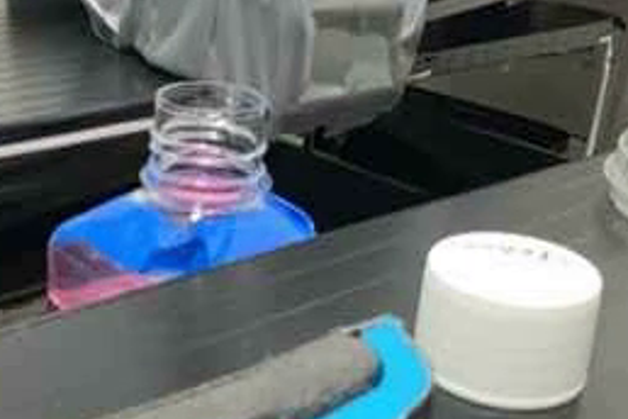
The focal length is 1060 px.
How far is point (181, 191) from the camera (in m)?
0.316
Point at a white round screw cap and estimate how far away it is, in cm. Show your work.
Pixel: (507, 315)
Edge pixels: (416, 308), (594, 334)
Size in the image = sqrt((594 - 416)^2 + (334 - 308)^2) = 180 px
Physical size: about 3.9 cm
Distance from the camera = focal length * physical size / size in the image = 1060 * 3.9 / 180 = 23.0 cm
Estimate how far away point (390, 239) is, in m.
0.316
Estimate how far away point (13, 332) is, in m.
0.244
